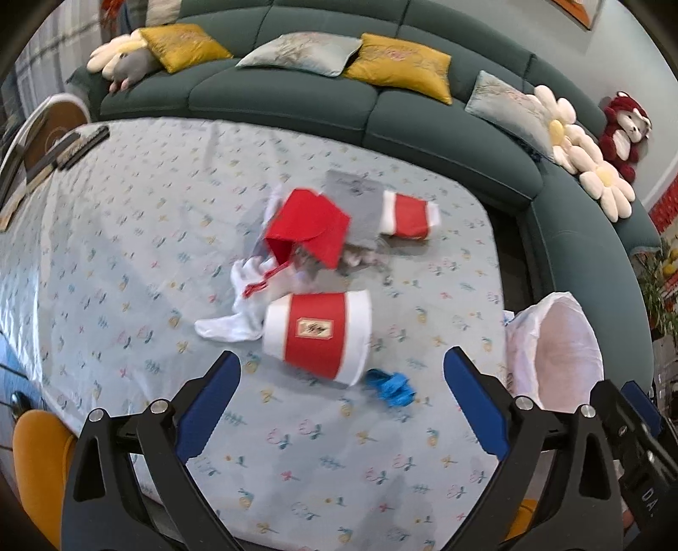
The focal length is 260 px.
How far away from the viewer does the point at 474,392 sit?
0.081 m

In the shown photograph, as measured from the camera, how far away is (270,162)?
15.25 inches

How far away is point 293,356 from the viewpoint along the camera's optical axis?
0.209m

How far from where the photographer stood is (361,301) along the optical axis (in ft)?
0.726

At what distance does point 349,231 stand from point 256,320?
139mm

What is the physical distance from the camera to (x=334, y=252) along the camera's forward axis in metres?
0.245

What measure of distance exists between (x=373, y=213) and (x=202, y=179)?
0.268 metres

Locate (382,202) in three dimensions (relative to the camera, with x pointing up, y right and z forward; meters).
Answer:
(0.089, 0.052, 0.309)

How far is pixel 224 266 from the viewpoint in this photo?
0.278 m

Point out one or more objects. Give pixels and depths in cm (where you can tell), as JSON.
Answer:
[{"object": "string handle", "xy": [267, 280]}, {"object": "counter", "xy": [127, 262], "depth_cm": 25.2}, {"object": "crumpled white tissue", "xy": [242, 313], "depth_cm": 23.1}, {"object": "flat grey sachet", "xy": [355, 203], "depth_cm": 29.9}, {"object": "white-lined waste bin", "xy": [559, 339], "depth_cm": 35.9}, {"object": "small crumpled blue wrapper", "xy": [391, 388], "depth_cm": 21.8}]

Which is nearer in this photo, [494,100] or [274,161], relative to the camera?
[274,161]

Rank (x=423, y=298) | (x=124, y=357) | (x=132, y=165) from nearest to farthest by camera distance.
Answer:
(x=124, y=357) < (x=423, y=298) < (x=132, y=165)

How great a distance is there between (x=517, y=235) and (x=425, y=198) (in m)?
0.978

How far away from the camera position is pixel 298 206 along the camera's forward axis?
0.252 metres

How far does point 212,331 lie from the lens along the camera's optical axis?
22.9cm

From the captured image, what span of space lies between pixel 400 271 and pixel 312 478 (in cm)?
25.0

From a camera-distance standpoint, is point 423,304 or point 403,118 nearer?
point 423,304

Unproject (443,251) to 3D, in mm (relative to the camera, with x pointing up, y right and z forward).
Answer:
(34, 146, 347)
